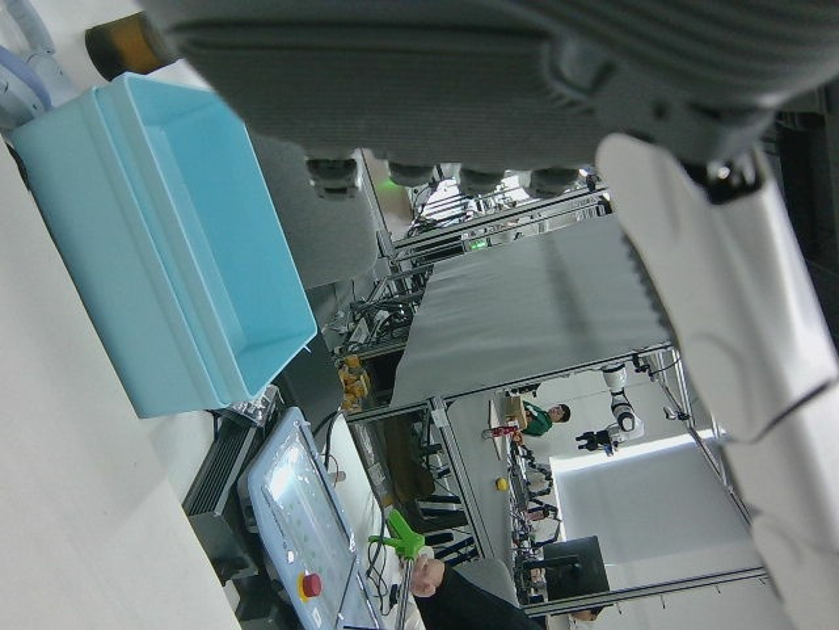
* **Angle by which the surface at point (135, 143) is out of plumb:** 0°
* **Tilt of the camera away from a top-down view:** 77°
